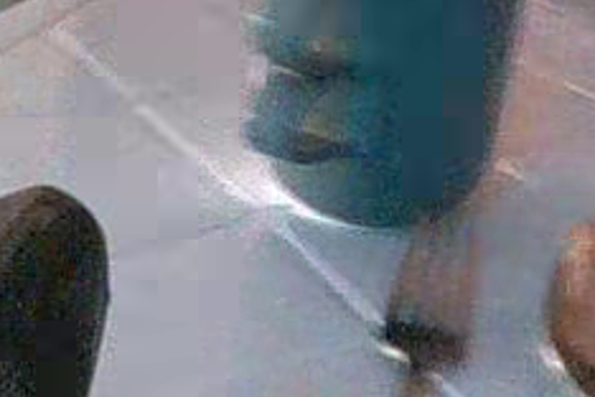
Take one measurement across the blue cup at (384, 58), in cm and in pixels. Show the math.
True size ≈ 7.1 cm
Edges: (259, 34), (503, 82)
Size in the image = √((503 - 259)² + (82 - 34)²) = 249 px
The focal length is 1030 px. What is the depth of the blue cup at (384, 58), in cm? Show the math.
Depth = focal length × true size / size in the image = 1030 × 7.1 / 249 = 29.4 cm
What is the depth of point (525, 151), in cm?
37.0
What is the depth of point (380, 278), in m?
0.27
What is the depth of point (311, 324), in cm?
24.2
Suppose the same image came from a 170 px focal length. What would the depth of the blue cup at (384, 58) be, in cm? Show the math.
Depth = focal length × true size / size in the image = 170 × 7.1 / 249 = 4.8 cm
